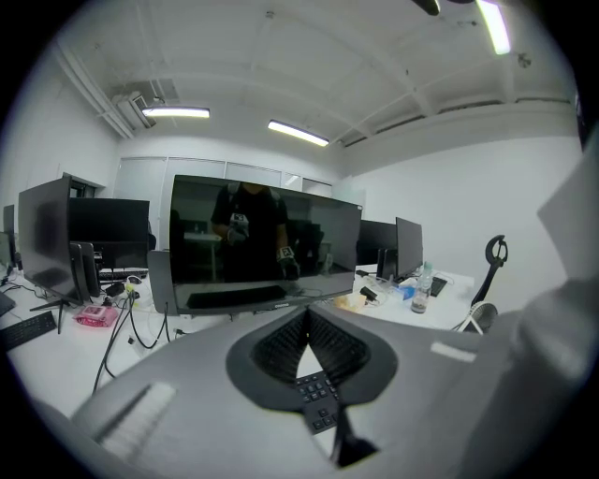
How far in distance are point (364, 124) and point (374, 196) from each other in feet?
5.646

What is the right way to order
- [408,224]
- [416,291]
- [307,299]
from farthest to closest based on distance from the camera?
[408,224] > [416,291] > [307,299]

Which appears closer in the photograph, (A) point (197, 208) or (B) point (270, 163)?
(A) point (197, 208)

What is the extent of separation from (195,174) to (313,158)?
2.640 metres

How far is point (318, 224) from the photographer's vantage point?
44.3 centimetres

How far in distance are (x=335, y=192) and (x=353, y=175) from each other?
65.5 centimetres

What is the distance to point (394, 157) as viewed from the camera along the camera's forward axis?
7.651 ft

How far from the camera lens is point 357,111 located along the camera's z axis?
2.198 m

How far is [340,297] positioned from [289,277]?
1.060ft

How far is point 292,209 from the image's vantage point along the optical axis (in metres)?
0.397

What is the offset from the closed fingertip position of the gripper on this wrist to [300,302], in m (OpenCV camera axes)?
(-0.010, 0.165, 0.334)

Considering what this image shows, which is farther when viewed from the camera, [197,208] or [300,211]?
[300,211]

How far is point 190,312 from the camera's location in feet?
0.959

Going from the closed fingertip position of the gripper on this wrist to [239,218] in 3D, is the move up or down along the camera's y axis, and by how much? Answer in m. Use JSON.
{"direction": "up", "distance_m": 0.102}

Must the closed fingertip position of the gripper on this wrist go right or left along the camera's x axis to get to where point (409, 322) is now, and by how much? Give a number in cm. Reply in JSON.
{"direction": "right", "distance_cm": 45.5}

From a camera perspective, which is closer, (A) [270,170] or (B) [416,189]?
(B) [416,189]

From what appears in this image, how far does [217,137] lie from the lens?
2.208 metres

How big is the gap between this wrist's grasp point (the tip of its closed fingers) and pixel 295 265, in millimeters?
313

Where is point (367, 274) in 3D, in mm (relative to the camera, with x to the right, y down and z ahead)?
(481, 271, 953)

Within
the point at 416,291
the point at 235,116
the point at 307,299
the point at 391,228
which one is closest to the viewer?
the point at 307,299

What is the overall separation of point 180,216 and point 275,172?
2.928 metres

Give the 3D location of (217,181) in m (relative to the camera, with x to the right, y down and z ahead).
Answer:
(-0.206, -0.137, 0.302)

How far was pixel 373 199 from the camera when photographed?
2.810 meters

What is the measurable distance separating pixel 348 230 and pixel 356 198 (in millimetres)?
2881

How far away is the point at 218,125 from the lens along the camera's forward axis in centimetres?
215.5

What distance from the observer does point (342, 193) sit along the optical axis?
10.687 feet

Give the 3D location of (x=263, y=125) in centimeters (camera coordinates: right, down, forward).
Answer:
(-83.4, -245.9, 255.2)
